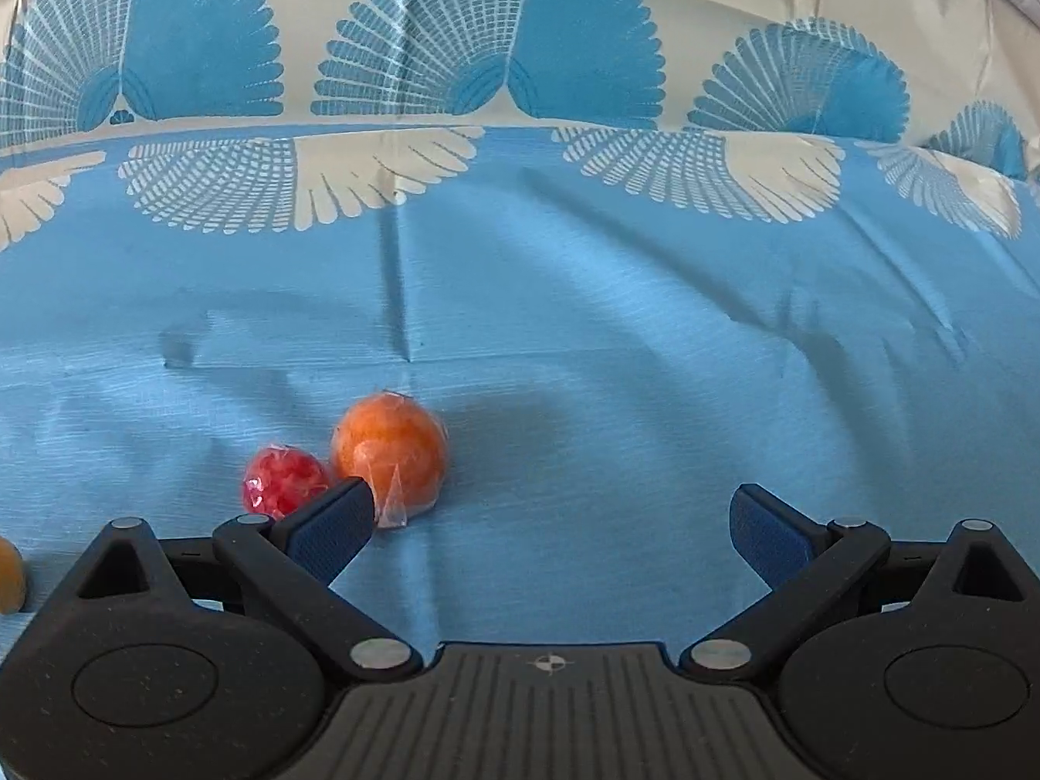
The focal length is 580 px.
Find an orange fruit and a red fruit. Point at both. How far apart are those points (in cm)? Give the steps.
Orange fruit: at (388, 448), depth ≈ 16.2 cm
Red fruit: at (284, 479), depth ≈ 15.5 cm
Gap across the image ≈ 3.3 cm
Depth gap = 16.2 − 15.5 = 0.7 cm
Straight-line distance = √(gap across the image² + depth gap²) = √(3.3² + 0.7²) = 3.4 cm
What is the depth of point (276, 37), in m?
0.330
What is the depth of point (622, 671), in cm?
5.5
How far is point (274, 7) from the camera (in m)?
0.318
